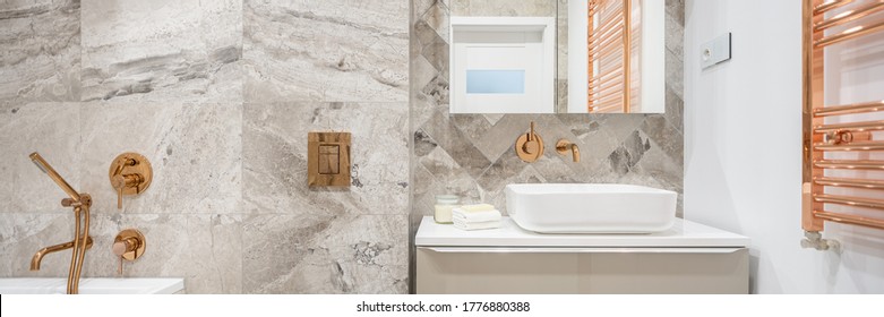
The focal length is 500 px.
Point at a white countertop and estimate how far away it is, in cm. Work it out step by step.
Pixel: (593, 241)
Edges: (417, 237), (747, 239)
Apparent size = √((747 - 417)² + (239 - 237)²) = 330 px
Physical size ≈ 101.5 cm
Depth = focal length × physical size / apparent size = 500 × 101.5 / 330 = 153.8 cm
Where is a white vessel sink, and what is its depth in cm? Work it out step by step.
Pixel: (590, 208)
Edges: (506, 204), (674, 211)
Apparent size = √((674 - 506)² + (211 - 204)²) = 168 px
Physical size ≈ 51.6 cm
Depth = focal length × physical size / apparent size = 500 × 51.6 / 168 = 153.6 cm
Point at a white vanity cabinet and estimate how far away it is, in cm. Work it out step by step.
Pixel: (581, 260)
Edges: (418, 260), (748, 263)
Apparent size = √((748 - 418)² + (263 - 260)²) = 330 px
Physical size ≈ 101.1 cm
Depth = focal length × physical size / apparent size = 500 × 101.1 / 330 = 153.2 cm
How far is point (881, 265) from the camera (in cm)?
123.3
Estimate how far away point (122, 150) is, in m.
1.656
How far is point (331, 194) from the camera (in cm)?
164.3
